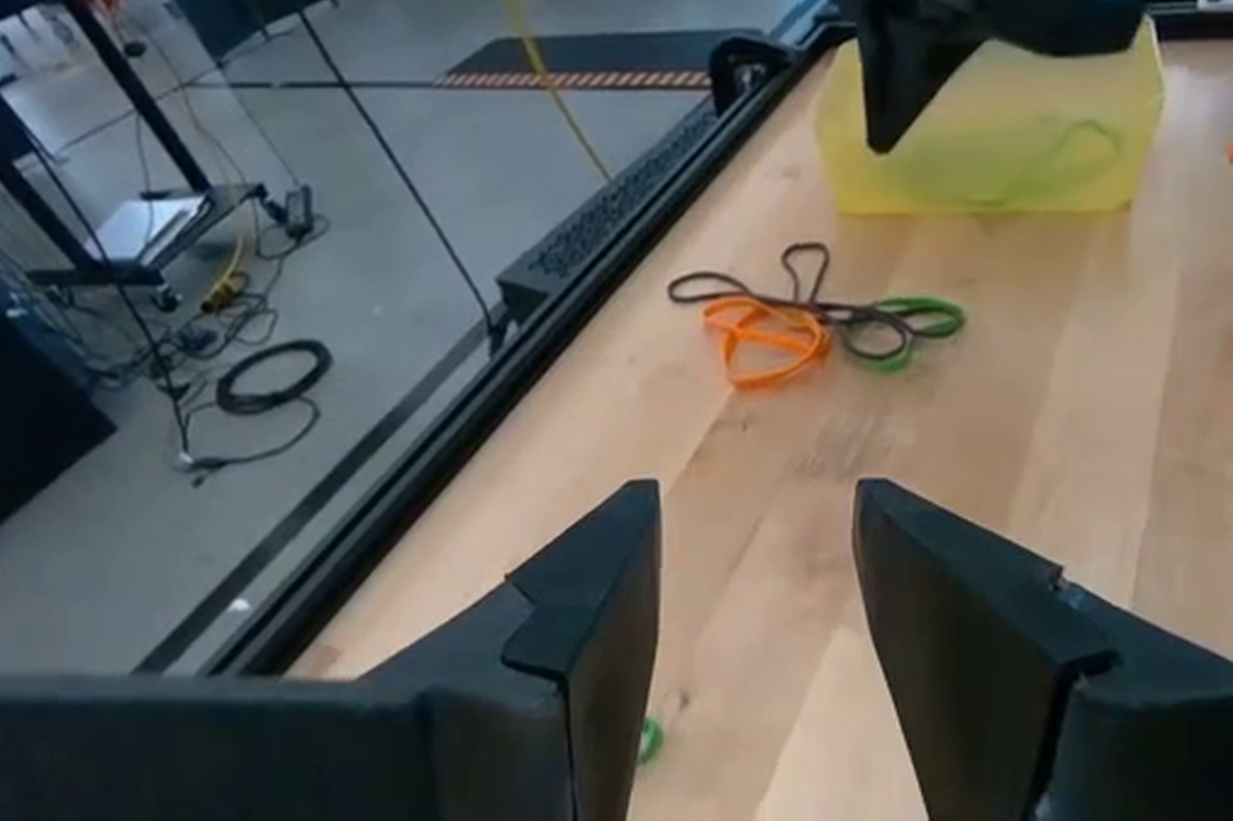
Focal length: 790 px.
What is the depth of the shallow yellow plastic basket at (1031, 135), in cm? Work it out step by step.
Actual size ~ 17.7 cm
Opposite edges: (820, 138), (1160, 113)
Apparent size = sqrt((1160 - 820)**2 + (138 - 113)**2) = 341 px
Depth = focal length * actual size / apparent size = 790 * 17.7 / 341 = 41.0 cm
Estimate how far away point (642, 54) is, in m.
3.174
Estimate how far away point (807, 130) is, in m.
0.590
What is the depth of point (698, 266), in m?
0.491
